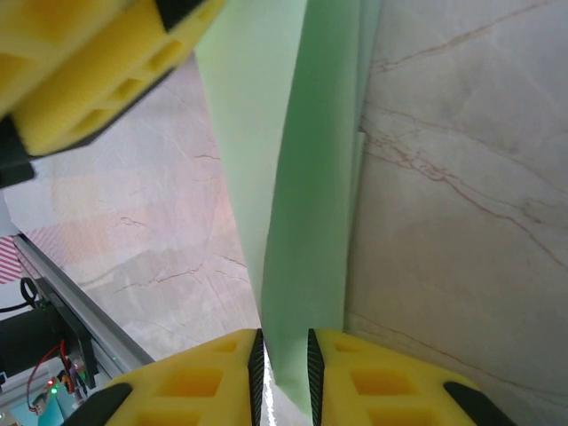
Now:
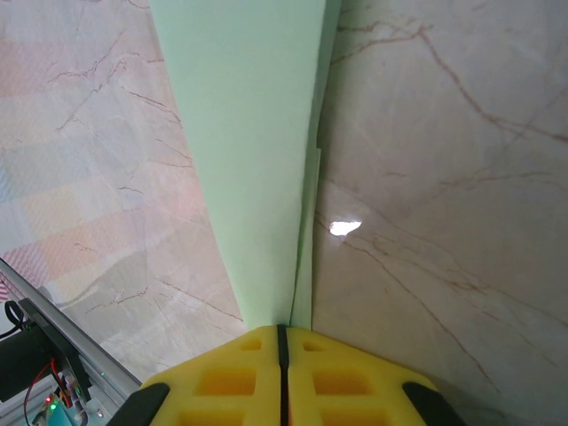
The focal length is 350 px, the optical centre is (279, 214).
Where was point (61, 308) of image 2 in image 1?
[84, 288]
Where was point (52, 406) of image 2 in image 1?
[53, 390]
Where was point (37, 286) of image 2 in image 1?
[60, 264]
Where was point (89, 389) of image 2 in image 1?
[95, 376]
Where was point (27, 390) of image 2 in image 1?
[33, 368]
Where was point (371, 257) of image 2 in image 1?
[516, 226]
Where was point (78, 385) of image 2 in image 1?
[85, 370]
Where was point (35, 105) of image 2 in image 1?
hidden
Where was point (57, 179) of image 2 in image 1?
[119, 149]
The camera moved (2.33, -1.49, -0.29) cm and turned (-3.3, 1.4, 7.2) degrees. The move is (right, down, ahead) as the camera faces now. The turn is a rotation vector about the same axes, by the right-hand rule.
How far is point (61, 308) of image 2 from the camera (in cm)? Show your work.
Match in image 1: (84, 288)
Lens distortion: small
Without the rotation = (84, 288) rotated by (3.3, -1.4, -7.2) degrees = (85, 292)
Parallax in x = 85 - 61 = 24 px
Pixels from centre = 85 - 279 = -194 px
Depth = (focal length · move right - pixels from centre · move ahead) / parallax = (350 · 2.33 - (-194) · (-0.29)) / 24 = (815.5 - 56.26) / 24 = 759.24 / 24 = 31.6 cm
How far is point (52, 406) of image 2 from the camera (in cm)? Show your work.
Match in image 1: (53, 390)
Lens distortion: small
Without the rotation = (53, 390) rotated by (3.3, -1.4, -7.2) degrees = (70, 395)
Parallax in x = 70 - 52 = 18 px
Pixels from centre = 70 - 279 = -209 px
Depth = (focal length · move right - pixels from centre · move ahead) / parallax = (350 · 2.33 - (-209) · (-0.29)) / 18 = (815.5 - 60.61) / 18 = 754.89 / 18 = 41.9 cm
